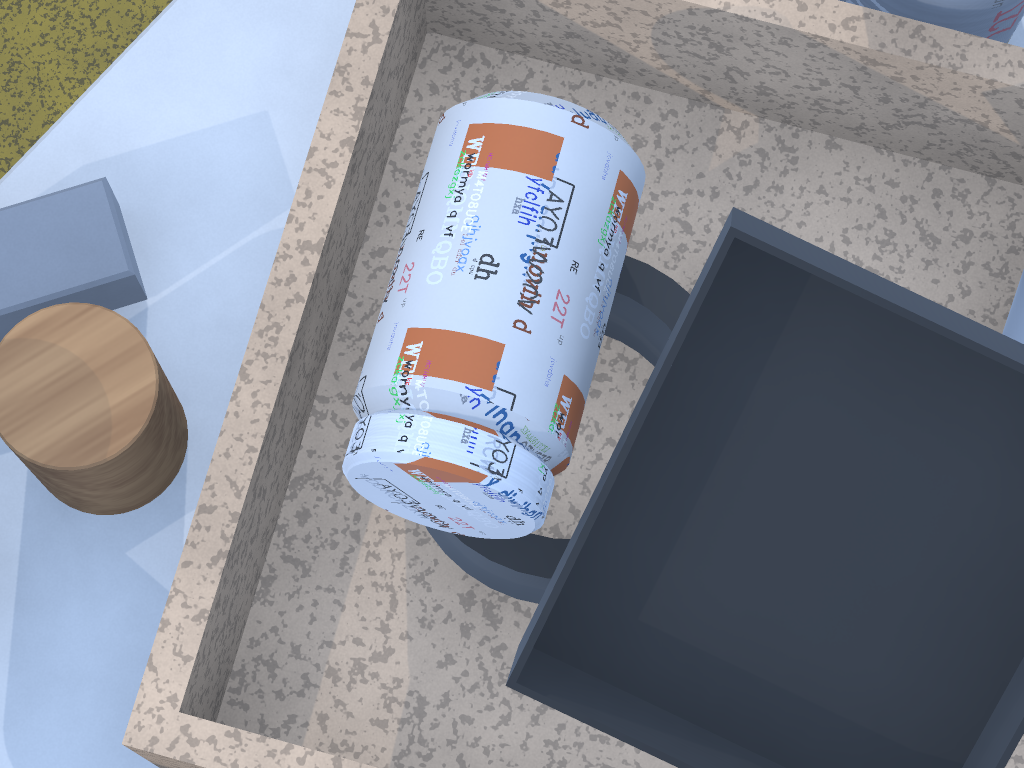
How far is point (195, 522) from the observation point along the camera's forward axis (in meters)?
0.626

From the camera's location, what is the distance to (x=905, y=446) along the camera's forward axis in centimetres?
62.5

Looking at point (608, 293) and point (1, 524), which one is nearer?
point (608, 293)

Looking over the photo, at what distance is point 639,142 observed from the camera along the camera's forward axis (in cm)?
73.1

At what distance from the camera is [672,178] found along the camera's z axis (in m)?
0.728

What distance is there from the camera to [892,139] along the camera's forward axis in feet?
2.368

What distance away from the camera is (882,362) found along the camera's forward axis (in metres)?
0.620

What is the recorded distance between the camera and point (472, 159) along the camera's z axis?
0.619m

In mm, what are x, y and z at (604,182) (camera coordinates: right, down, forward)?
(25, -55, 622)

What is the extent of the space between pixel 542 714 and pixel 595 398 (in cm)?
9.9

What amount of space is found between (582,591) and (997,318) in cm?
17.1

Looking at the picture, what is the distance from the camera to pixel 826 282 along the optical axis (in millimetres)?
617

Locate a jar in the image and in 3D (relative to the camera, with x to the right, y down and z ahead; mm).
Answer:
[494, 315], at (-5, -18, 598)

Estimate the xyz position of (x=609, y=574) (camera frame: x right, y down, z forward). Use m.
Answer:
(0.027, 0.053, 0.643)

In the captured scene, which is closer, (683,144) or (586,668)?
(586,668)

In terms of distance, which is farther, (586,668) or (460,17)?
(460,17)

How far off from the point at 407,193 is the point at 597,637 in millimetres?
164

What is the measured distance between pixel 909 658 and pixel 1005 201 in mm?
168
